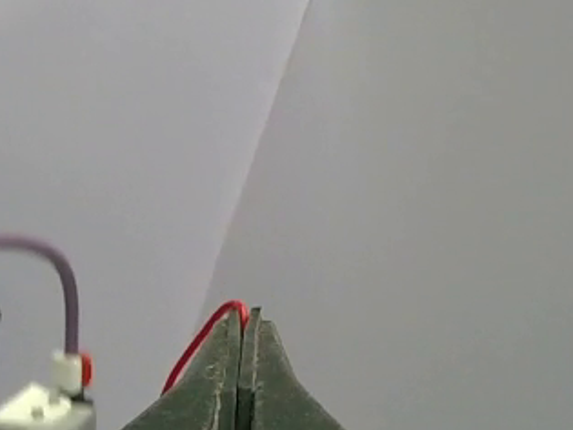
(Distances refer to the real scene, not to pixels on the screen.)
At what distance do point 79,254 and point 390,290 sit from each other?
0.357 meters

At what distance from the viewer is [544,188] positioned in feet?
1.856

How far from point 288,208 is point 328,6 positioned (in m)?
0.251

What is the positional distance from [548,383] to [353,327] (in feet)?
0.709

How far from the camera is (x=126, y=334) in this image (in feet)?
2.827

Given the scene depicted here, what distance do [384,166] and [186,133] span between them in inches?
10.07

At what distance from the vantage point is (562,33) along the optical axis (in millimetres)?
583

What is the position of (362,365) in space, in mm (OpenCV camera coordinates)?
(73, 145, 685)

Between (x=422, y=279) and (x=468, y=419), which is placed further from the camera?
(x=422, y=279)

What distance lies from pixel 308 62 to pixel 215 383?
80.1cm

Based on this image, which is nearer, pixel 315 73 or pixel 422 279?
pixel 422 279

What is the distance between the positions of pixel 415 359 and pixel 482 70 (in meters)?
0.266

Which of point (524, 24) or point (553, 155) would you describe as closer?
point (553, 155)

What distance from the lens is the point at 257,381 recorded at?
0.351 ft

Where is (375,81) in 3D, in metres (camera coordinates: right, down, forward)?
(0.095, -0.142, 0.769)

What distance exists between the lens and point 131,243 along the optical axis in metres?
0.840

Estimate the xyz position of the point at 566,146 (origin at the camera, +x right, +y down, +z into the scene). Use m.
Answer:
(0.217, -0.053, 0.559)

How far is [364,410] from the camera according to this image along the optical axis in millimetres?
670

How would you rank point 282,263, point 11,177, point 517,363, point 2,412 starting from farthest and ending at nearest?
1. point 282,263
2. point 11,177
3. point 517,363
4. point 2,412

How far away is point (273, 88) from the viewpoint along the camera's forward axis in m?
0.909

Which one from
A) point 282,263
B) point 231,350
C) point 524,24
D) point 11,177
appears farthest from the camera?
point 282,263

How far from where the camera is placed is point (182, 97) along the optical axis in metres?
0.837

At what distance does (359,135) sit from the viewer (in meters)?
0.768
